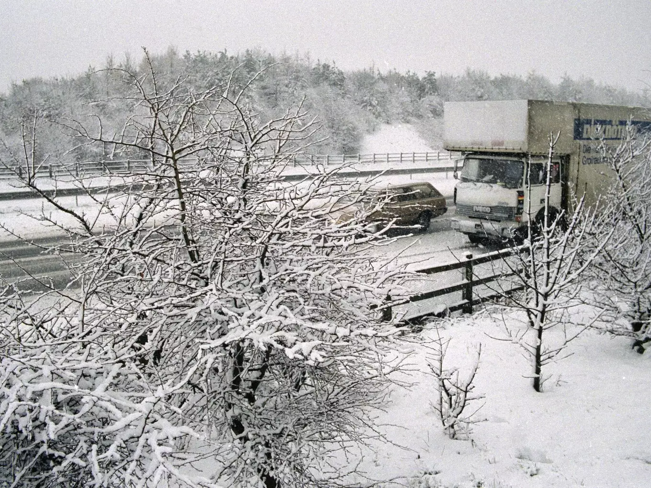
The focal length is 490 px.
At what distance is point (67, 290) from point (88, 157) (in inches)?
1063

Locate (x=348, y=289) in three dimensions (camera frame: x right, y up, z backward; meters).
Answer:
(0.18, -0.36, -3.91)

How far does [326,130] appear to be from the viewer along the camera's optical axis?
167ft

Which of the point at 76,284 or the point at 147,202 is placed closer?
the point at 147,202

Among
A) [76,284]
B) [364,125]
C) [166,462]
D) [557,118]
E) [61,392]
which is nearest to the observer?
[166,462]

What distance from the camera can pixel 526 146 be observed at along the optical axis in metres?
13.1

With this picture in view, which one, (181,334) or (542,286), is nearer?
(181,334)

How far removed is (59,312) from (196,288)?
1152 millimetres

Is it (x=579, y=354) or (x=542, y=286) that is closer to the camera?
(x=542, y=286)

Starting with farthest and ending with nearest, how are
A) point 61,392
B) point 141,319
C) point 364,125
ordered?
point 364,125
point 141,319
point 61,392

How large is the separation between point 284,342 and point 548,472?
10.9 ft

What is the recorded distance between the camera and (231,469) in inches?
154

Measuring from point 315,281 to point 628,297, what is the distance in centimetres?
581

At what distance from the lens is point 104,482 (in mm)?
2483

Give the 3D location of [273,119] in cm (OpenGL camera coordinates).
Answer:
(-49, 116, -460)

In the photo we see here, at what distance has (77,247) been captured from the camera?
4458 millimetres

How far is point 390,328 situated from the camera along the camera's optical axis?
13.7 feet

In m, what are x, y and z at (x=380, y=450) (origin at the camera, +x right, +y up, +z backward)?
(0.65, -2.44, -5.85)

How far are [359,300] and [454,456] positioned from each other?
261 centimetres

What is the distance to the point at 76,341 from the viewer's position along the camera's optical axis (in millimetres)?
2959

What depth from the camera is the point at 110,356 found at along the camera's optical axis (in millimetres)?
3165

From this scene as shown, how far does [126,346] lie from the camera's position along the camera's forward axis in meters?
3.36

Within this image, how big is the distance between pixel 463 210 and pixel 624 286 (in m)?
7.43
